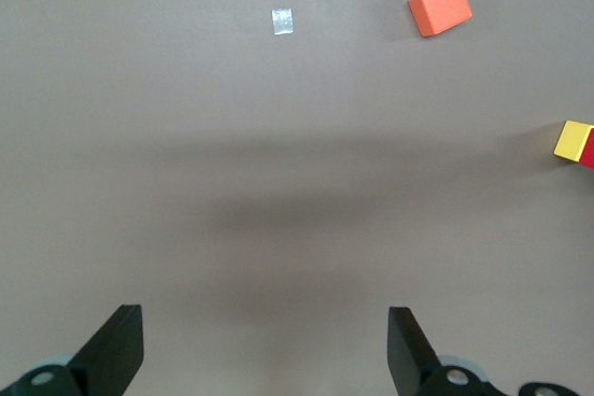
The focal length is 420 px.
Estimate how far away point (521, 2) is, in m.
0.53
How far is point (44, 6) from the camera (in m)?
0.51
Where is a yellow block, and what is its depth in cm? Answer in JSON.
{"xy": [573, 140], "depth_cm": 55.3}
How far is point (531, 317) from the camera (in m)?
0.64
